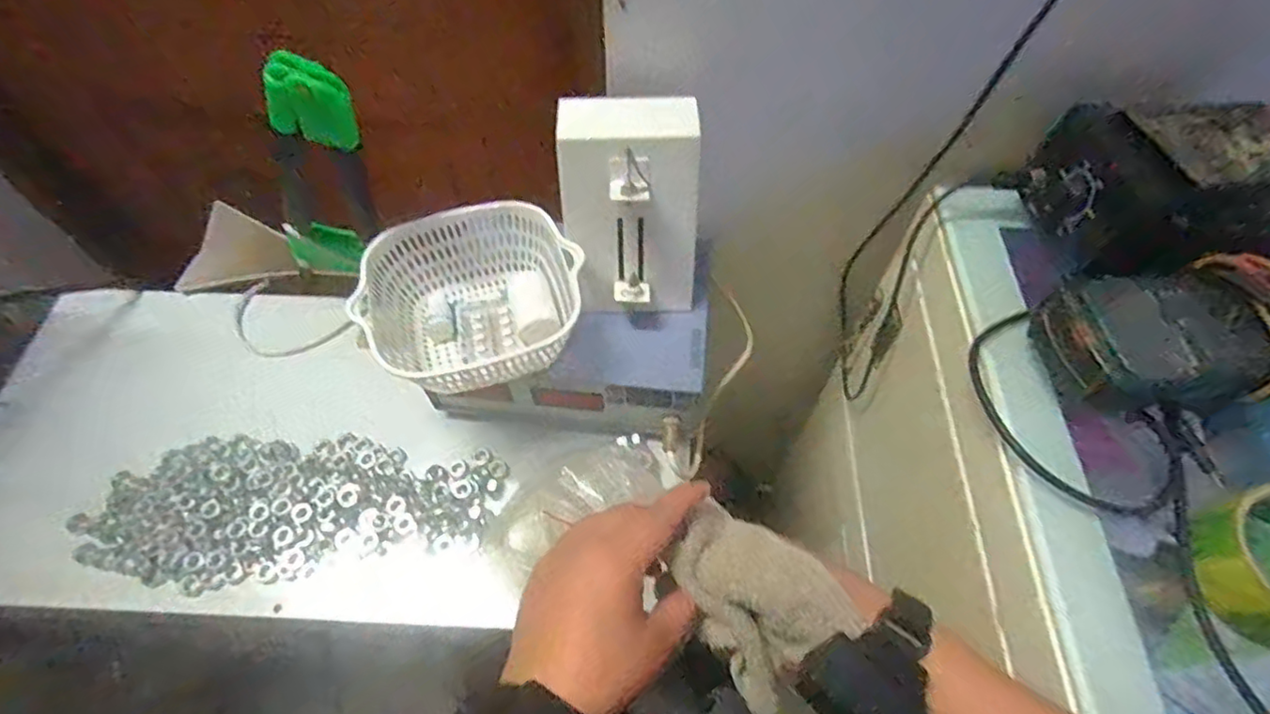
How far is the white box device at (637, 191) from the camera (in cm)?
52.8
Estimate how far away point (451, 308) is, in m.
0.507
